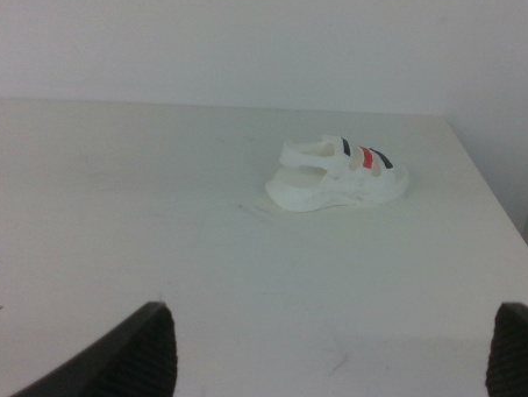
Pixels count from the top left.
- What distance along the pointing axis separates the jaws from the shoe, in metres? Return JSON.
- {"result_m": 0.329}
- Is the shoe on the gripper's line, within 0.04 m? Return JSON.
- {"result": false}
